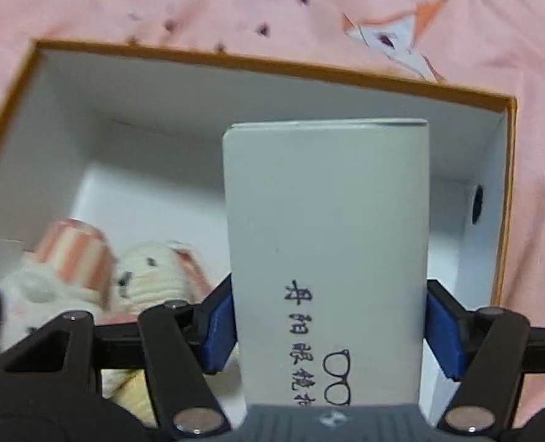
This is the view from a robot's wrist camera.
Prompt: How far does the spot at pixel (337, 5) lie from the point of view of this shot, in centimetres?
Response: It's roughly 37.2 centimetres from the lens.

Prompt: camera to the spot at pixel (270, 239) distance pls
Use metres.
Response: It's roughly 0.110 metres from the lens.

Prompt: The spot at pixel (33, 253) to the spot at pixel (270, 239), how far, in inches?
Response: It comes to 9.2 inches.

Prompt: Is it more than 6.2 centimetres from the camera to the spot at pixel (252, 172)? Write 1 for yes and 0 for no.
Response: 1

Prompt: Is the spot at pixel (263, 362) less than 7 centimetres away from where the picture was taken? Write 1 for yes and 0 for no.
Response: 0

